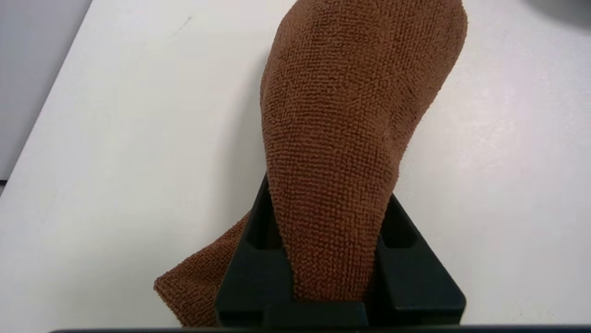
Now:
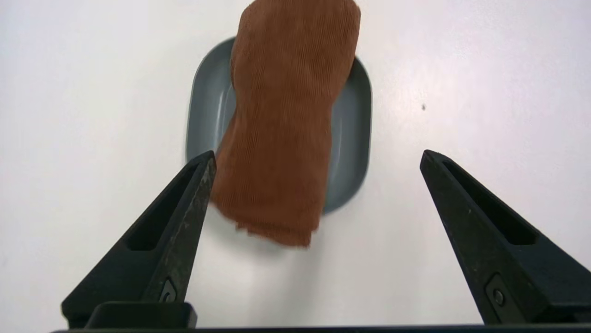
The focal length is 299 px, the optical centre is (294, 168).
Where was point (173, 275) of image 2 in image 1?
on the gripper
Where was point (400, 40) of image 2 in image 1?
out of view
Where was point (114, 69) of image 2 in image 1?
out of view
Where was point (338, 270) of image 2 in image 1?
out of view
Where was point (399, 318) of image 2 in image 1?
out of view
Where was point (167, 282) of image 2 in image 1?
on the gripper
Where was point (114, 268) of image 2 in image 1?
on the gripper
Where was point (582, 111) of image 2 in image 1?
out of view
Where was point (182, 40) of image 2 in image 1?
out of view
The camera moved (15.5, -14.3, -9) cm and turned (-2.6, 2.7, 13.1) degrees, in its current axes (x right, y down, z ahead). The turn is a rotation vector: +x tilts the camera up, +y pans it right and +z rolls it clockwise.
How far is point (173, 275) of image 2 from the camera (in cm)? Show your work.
Match in image 1: it moves with the camera, so can't triangulate
Depth by eye ≈ 8.1 cm
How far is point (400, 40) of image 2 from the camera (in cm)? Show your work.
Match in image 1: out of view, so can't triangulate
Depth by eye ≈ 24.7 cm
